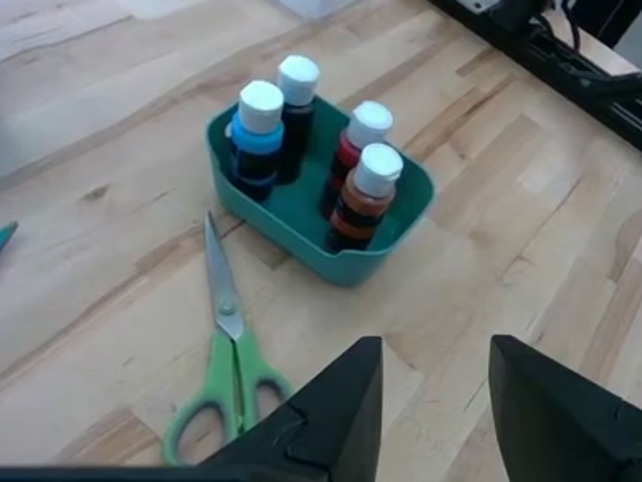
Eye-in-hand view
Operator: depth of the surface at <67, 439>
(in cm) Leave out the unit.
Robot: 29.7
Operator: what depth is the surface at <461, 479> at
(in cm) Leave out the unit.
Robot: 31.9
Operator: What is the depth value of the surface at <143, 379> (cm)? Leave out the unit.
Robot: 32.3
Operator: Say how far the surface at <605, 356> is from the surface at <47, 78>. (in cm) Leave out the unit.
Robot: 49.9
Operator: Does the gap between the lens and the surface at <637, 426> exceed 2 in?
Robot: yes
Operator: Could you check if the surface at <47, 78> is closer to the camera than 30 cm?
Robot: no
